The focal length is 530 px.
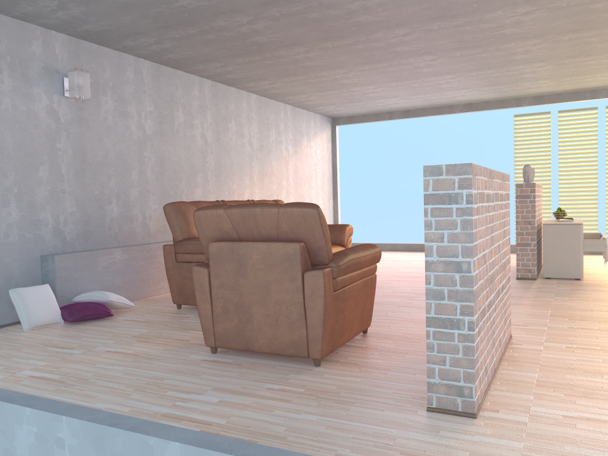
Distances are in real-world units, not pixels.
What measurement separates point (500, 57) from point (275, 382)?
15.8 feet

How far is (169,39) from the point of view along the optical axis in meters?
4.91

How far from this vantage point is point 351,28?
4755 mm

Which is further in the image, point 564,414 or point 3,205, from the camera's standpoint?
point 3,205

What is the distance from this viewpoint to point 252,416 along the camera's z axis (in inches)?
89.5

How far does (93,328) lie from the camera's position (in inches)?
159

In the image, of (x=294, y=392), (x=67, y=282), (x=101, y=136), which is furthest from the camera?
(x=101, y=136)

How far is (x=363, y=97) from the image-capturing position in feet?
25.9

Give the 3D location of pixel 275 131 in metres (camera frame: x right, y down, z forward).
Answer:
(-0.44, -1.46, 7.97)

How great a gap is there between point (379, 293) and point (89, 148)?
308cm

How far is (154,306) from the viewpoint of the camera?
484 centimetres

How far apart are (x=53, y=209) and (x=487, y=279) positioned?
3.70 meters

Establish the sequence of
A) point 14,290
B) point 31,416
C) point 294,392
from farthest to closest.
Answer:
point 14,290
point 294,392
point 31,416

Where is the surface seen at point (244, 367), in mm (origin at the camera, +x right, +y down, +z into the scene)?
(-331, 784, 2954)

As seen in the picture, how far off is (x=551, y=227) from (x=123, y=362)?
4.64 metres

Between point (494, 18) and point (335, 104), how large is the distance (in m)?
4.04

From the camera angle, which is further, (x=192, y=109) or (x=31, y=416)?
(x=192, y=109)

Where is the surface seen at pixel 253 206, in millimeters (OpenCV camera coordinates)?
(-287, -123, 2980)

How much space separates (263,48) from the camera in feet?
17.4

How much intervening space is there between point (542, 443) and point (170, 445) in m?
1.34

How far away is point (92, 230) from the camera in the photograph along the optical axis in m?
4.95

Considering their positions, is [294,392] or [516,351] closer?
[294,392]

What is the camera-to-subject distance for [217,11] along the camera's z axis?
4236 mm
